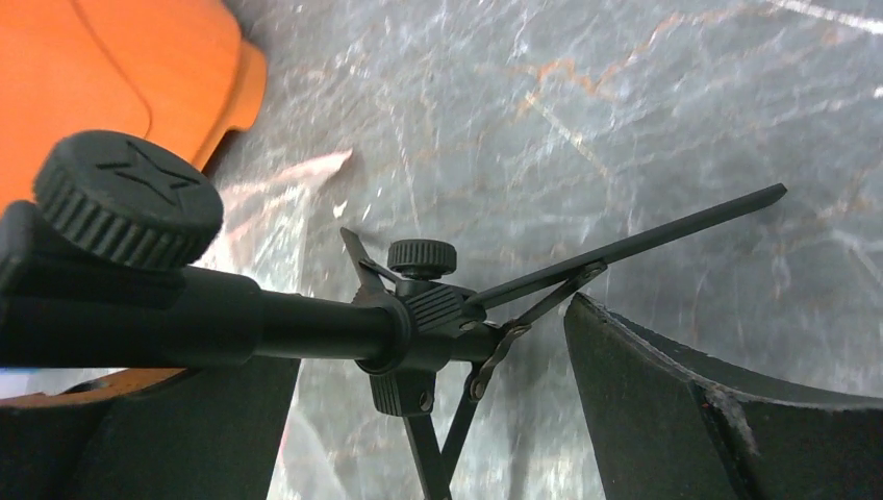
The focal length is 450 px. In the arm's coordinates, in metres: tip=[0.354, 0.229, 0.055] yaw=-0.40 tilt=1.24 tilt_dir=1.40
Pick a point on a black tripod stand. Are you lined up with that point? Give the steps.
Black tripod stand: pixel (418, 318)
Spot straight below the gripper: (434, 302)
Offset right in the picture ≈ 0.010 m (measured parallel to the ground, though from here the point appears left of the landing spot)
Offset up in the picture ≈ -0.009 m
Picture right, in the arm's axes = (cos(yaw), sin(yaw)) = (cos(-0.40), sin(-0.40)) = (0.921, -0.389)
Picture up, in the arm's axes = (-sin(yaw), cos(yaw)) = (0.389, 0.921)
Move = offset right × picture right + offset up × picture up = 0.010 × (0.921, -0.389) + (-0.009) × (0.389, 0.921) = (0.006, -0.012) m
Goal = tip + move = (0.354, 0.229) + (0.006, -0.012) = (0.360, 0.217) m
Length of the move = √(0.006² + (-0.012)²) = 0.013 m
Lined up (within 0.02 m)? 0.013 < 0.02, so yes
